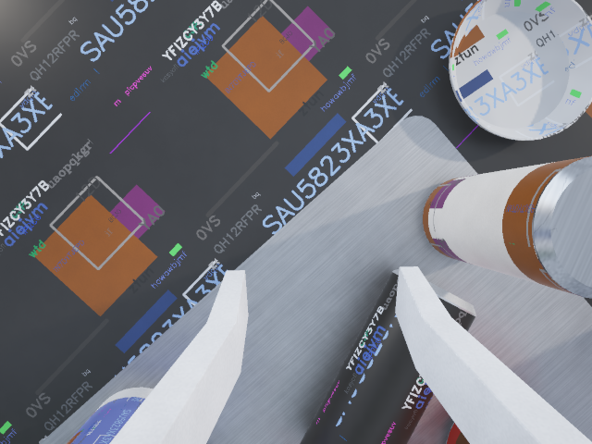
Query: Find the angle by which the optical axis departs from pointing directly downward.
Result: About 3 deg.
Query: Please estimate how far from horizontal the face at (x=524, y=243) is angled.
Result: About 90 deg.
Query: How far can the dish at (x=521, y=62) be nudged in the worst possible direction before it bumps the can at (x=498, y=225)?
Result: About 3 centimeters.
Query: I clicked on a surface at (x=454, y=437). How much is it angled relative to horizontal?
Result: About 90 deg.
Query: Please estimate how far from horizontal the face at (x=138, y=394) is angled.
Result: About 89 deg.
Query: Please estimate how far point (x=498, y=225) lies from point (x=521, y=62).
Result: About 16 centimeters.
